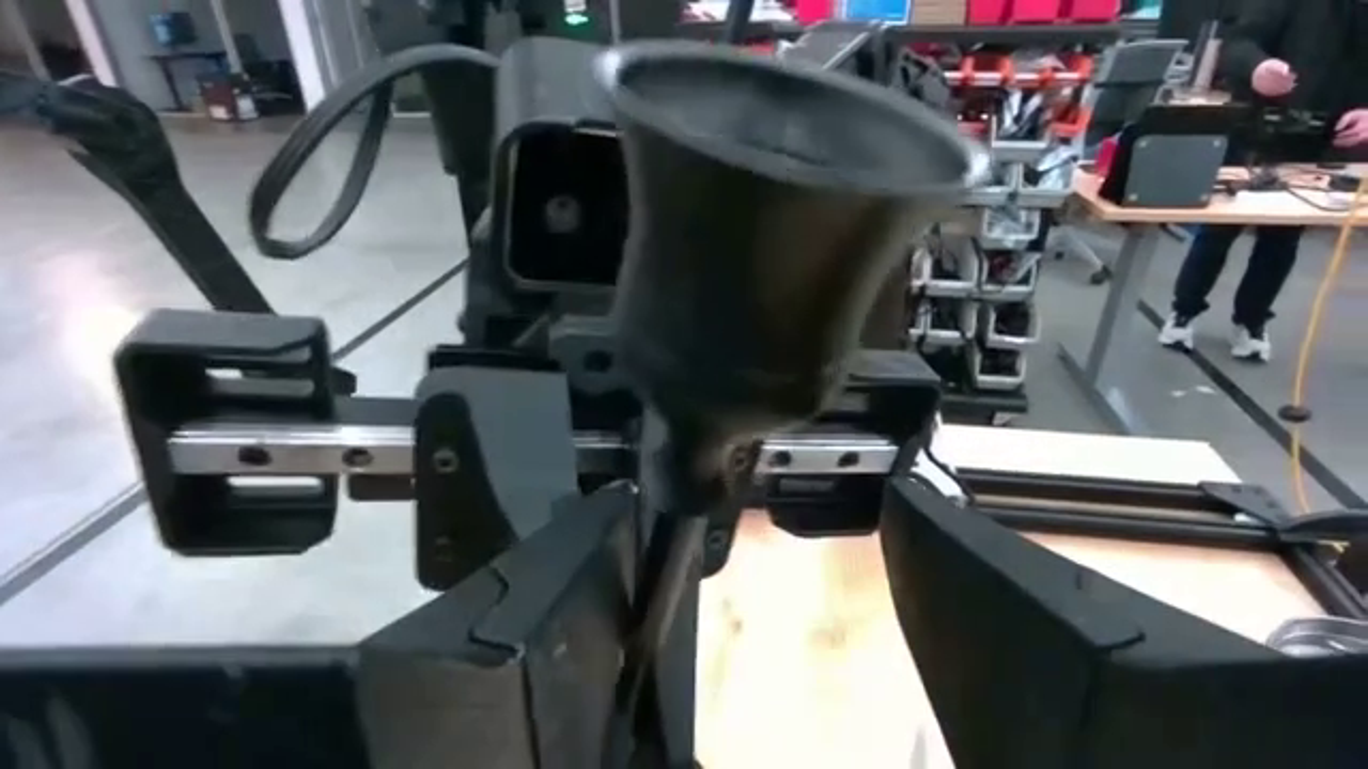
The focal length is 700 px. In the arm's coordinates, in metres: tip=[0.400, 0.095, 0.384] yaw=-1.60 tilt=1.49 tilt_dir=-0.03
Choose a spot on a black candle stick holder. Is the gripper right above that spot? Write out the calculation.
Black candle stick holder: pixel (762, 236)
Spot straight below the gripper: (755, 507)
Error right in the image ≈ 0.000 m
Error up in the image ≈ -0.021 m, ignoring height (the point only appears above the landing spot because of the viewpoint)
Image right, in the arm's axes = (cos(yaw), sin(yaw)) = (cos(-1.60), sin(-1.60)) = (-0.029, -1.000)
Image up, in the arm's axes = (-sin(yaw), cos(yaw)) = (1.000, -0.029)
Move = error right × image right + error up × image up = 0.000 × (-0.029, -1.000) + (-0.021) × (1.000, -0.029) = (-0.021, 0.001) m
Target = tip + move = (0.400, 0.095) + (-0.021, 0.001) = (0.379, 0.096) m
Length of the move = √((-0.021)² + 0.001²) = 0.021 m
Lined up (within 0.02 m)? 0.021 ≥ 0.02, so no
